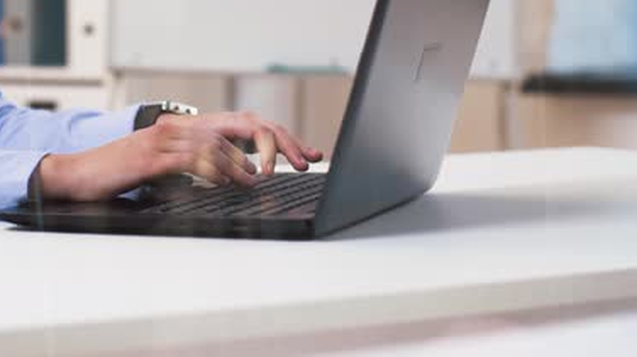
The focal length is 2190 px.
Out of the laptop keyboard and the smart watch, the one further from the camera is the smart watch.
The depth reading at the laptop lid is 5.5 ft.
